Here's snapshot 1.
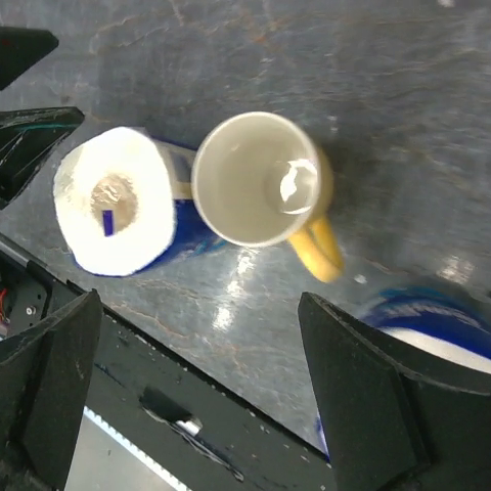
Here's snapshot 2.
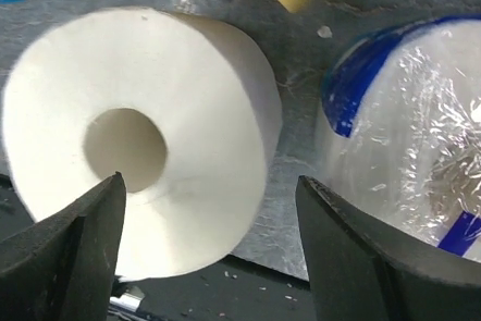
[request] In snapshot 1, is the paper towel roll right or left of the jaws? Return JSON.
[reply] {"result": "left"}
